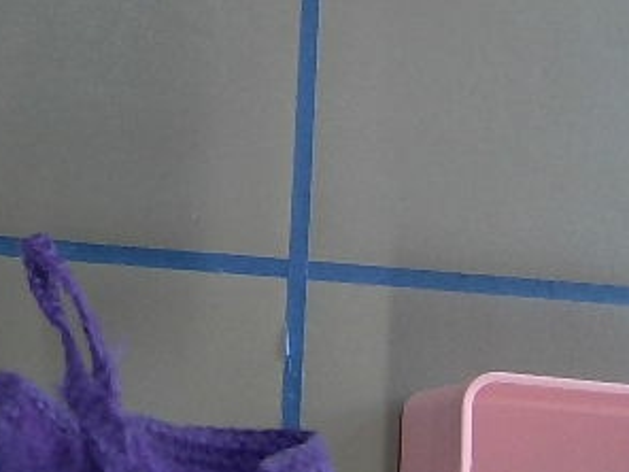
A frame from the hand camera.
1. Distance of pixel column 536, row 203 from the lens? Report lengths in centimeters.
55.7 cm
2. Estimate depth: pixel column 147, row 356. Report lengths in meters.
0.493 m
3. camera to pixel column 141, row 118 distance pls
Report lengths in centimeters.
50.8 cm
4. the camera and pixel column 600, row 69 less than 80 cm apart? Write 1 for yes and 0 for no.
1
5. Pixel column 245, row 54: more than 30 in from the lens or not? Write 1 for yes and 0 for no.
0
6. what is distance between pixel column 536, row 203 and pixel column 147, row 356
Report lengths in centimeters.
22.7 cm
